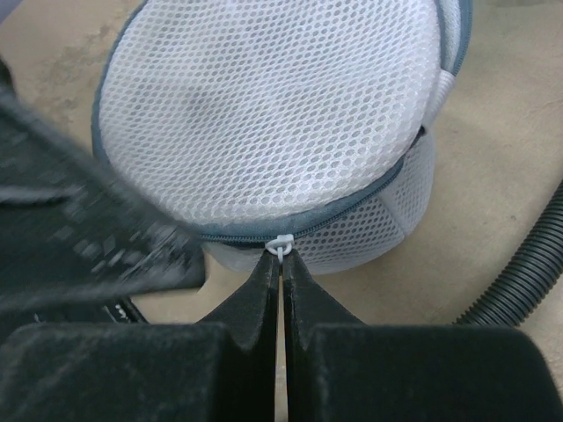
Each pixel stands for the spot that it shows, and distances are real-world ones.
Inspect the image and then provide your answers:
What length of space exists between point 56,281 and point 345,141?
0.102m

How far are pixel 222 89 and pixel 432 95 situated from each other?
0.088 metres

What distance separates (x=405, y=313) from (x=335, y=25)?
0.568 feet

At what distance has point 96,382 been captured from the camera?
31 millimetres

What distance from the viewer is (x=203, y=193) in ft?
0.474

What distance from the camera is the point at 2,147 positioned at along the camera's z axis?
7.8 centimetres

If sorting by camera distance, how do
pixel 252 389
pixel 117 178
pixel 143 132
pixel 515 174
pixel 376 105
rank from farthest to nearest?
pixel 515 174 → pixel 143 132 → pixel 376 105 → pixel 117 178 → pixel 252 389

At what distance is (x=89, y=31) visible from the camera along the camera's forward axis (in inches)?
17.59

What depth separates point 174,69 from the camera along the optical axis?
0.179m

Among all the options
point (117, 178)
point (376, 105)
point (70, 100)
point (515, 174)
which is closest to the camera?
point (117, 178)

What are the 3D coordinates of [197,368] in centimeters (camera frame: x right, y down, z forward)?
(-0.7, 1.3, 3.2)

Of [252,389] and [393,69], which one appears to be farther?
[393,69]

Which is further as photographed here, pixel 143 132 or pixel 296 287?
pixel 143 132

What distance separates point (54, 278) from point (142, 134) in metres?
0.101

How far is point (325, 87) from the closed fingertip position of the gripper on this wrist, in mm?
70

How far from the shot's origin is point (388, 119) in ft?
0.454

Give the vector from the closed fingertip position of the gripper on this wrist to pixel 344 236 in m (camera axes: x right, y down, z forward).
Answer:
(0.026, -0.007, 0.010)

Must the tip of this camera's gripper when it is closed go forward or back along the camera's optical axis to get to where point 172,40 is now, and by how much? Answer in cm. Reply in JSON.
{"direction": "forward", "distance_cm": 3.4}

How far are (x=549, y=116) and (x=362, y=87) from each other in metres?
0.181

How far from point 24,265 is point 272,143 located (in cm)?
9.5

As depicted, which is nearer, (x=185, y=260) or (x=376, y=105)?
(x=185, y=260)

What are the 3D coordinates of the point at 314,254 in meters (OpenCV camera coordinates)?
(0.014, 0.018, 0.162)

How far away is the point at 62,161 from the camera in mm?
83

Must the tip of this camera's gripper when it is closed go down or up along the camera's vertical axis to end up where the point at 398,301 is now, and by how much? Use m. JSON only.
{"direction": "down", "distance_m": 0.041}

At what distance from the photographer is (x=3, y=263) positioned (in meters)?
0.075

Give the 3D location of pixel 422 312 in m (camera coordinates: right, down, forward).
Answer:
(0.089, 0.064, 0.238)

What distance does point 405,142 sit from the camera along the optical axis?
0.137 metres
